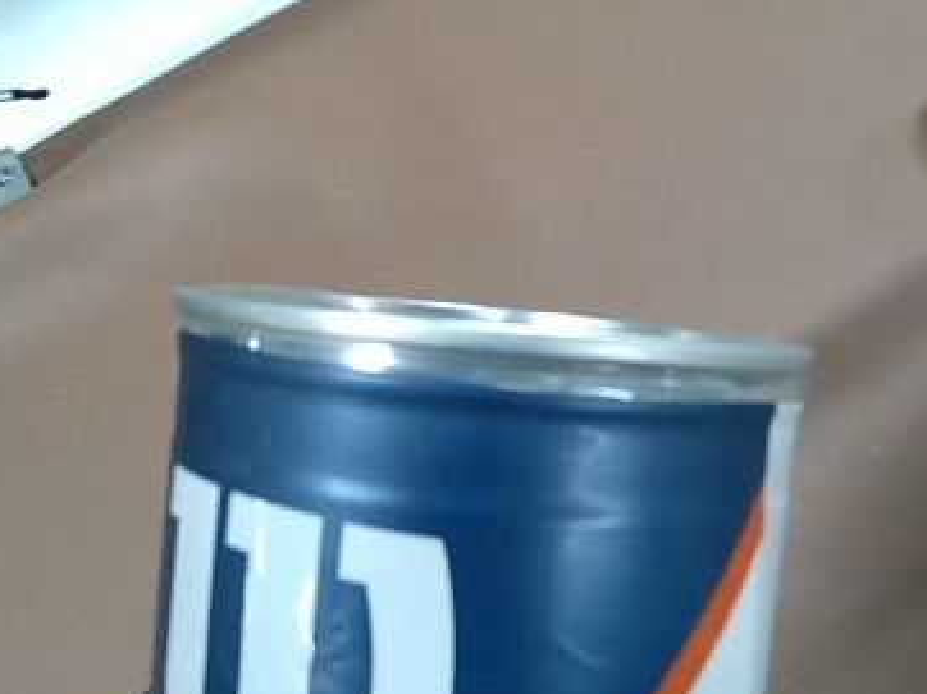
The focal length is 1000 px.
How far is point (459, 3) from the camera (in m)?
0.558
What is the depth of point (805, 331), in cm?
45.5
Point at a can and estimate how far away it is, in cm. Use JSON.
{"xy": [475, 539], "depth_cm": 9.0}
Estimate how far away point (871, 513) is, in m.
0.415
